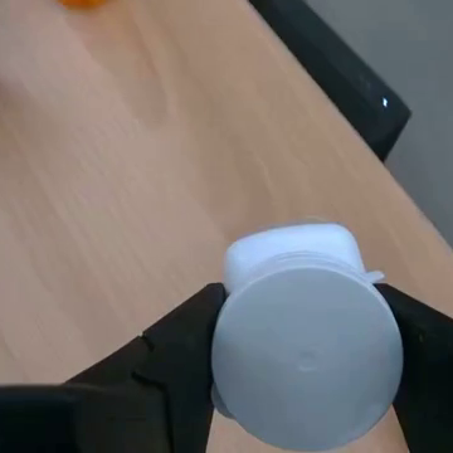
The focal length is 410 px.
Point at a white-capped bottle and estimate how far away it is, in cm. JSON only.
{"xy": [307, 339], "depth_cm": 8.3}
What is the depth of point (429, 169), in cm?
106.9
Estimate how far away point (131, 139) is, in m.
0.212
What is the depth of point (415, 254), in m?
0.193
